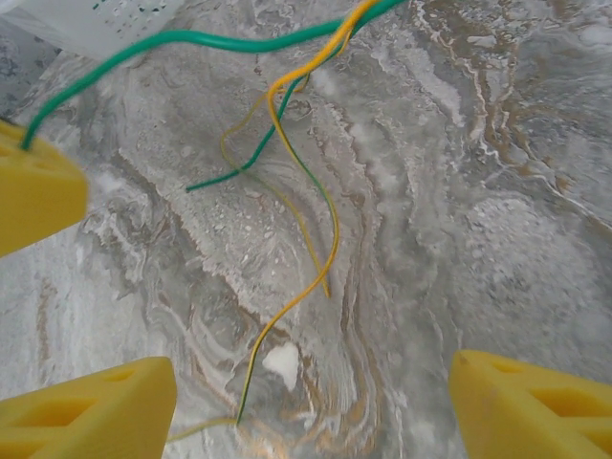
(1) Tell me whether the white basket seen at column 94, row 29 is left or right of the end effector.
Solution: Left
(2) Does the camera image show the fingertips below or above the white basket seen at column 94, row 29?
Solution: Below
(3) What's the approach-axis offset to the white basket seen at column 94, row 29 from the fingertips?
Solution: 29.5cm
